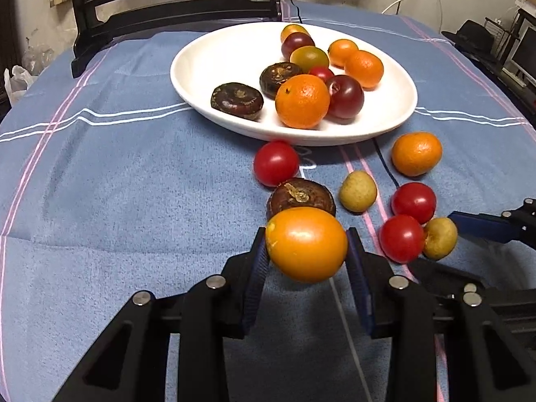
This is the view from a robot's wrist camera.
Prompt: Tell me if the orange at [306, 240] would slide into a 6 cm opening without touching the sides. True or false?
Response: true

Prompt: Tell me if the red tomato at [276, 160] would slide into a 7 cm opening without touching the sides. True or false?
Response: true

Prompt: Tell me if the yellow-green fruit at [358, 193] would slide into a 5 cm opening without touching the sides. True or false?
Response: true

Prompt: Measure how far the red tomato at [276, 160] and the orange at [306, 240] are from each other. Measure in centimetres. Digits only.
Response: 7

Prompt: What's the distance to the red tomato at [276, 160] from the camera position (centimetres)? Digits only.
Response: 16

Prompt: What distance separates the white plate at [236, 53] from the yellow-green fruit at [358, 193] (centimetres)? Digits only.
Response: 23

